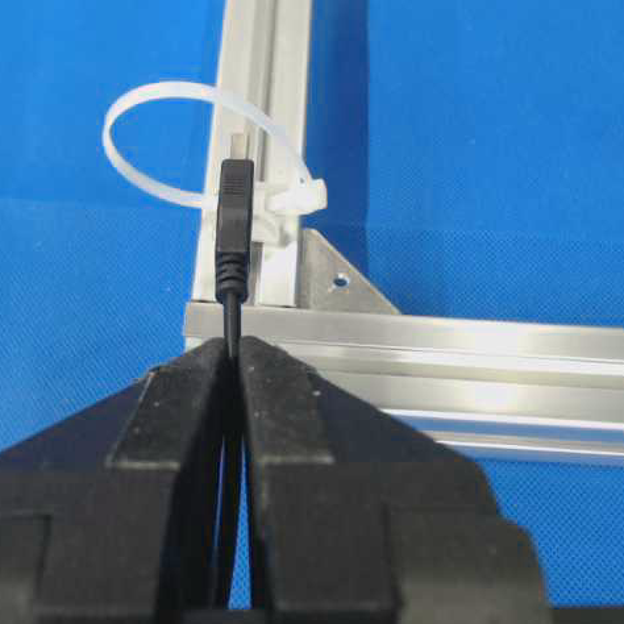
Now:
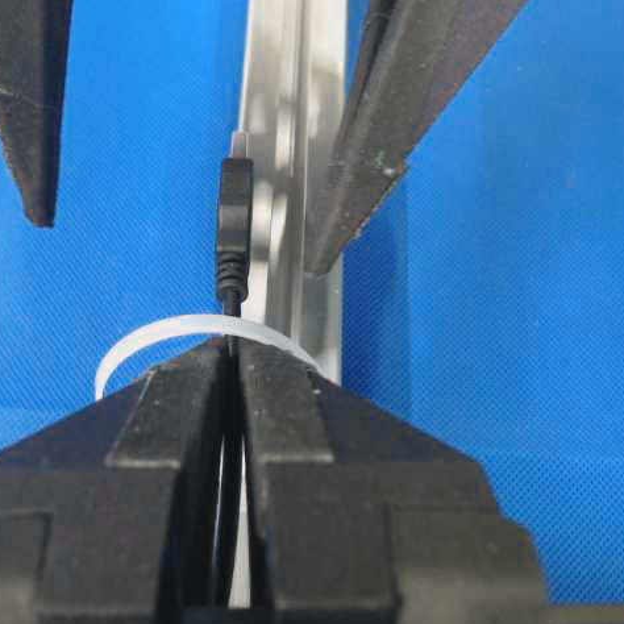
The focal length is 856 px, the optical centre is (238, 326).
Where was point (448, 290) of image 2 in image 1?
[398, 120]
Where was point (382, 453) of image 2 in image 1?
on the gripper
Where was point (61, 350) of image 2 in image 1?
[82, 164]
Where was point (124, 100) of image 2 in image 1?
out of view
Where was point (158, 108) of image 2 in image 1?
out of view
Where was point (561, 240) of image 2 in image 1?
[493, 83]
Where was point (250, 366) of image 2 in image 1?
on the gripper
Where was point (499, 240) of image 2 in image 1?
[442, 84]
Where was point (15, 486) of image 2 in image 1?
on the gripper
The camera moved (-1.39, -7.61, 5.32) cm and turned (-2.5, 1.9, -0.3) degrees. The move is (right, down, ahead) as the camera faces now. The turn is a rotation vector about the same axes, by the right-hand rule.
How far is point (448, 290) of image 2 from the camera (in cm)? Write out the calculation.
Match in image 1: (398, 120)
Lens distortion: small
Without the rotation = (398, 120) rotated by (2.5, -1.9, 0.3) degrees = (372, 82)
Shift in y = 82 − 290 = -208 px
Pixels from centre = 82 − 326 = -244 px
Depth = (focal length × move down − pixels from centre × move ahead) ÷ shift = (856 × (-7.61) − (-244) × 5.32) ÷ (-208) = (-6514.16 − (-1298.08)) ÷ (-208) = -5216.08 ÷ (-208) = 25.1 cm
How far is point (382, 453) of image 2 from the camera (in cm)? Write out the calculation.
Match in image 1: it moves with the camera, so can't triangulate
Depth ≈ 8.8 cm
